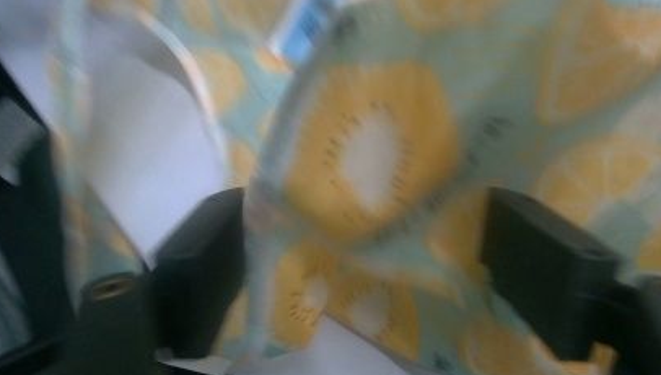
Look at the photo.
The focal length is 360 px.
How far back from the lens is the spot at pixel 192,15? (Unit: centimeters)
21.8
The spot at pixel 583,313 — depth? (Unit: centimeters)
6.5
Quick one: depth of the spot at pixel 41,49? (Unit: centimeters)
25.6
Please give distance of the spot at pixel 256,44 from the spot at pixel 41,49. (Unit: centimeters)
17.0
